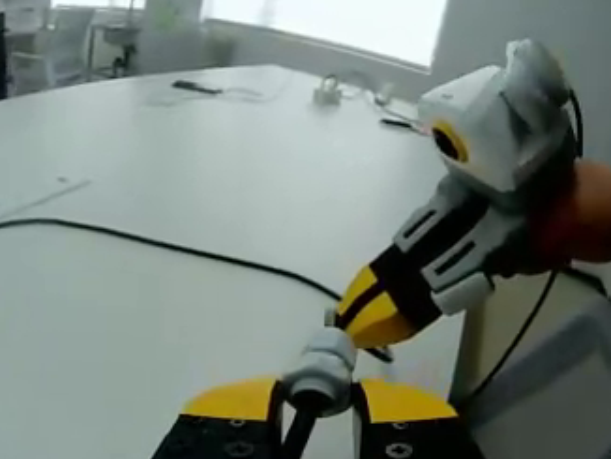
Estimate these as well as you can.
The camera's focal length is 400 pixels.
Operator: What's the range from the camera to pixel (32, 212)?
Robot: about 45.7 centimetres
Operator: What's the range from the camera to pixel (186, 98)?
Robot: about 111.9 centimetres
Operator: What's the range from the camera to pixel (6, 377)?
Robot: about 25.0 centimetres
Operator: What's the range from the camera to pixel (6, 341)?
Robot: about 27.9 centimetres
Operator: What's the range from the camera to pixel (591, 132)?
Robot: about 182.6 centimetres
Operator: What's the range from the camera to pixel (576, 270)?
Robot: about 225.8 centimetres
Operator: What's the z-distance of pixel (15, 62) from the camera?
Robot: about 228.7 centimetres
